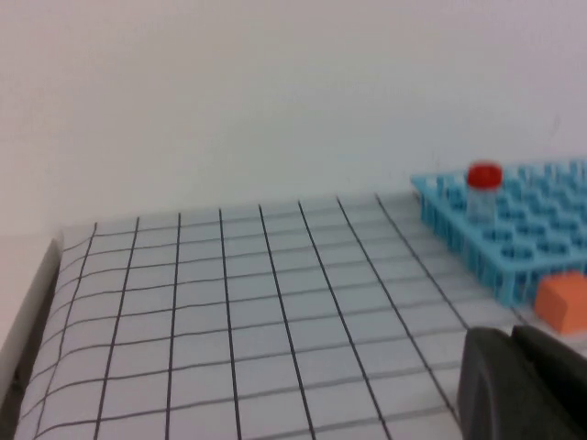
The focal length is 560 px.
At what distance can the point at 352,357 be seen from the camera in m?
0.432

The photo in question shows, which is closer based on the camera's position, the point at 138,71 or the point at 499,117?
the point at 138,71

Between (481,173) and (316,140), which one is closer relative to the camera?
(481,173)

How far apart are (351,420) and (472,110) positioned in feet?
1.413

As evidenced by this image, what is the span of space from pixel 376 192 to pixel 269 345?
0.310 meters

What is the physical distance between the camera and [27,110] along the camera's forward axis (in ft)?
1.906

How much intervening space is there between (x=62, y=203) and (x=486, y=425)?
616 mm

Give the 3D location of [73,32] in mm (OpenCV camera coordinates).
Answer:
(-218, -190, 554)

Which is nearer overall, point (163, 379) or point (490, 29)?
point (163, 379)

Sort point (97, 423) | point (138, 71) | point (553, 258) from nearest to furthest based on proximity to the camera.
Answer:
point (97, 423), point (553, 258), point (138, 71)

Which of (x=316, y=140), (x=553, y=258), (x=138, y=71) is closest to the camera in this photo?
(x=553, y=258)

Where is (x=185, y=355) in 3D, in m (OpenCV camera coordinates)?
(-0.086, 0.103, 0.441)

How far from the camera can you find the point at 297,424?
14.74 inches

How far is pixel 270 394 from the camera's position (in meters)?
0.400

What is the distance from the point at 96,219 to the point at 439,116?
16.51 inches

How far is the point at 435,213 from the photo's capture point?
22.71 inches

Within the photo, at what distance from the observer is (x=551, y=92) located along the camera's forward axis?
26.48 inches

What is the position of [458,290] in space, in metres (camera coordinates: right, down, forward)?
(0.148, 0.059, 0.508)

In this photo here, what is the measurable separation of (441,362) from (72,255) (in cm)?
39.4

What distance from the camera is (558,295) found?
0.439 m

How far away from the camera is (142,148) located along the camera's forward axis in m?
0.621

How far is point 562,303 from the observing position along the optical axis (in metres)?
0.435

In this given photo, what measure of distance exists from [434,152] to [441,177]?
69mm
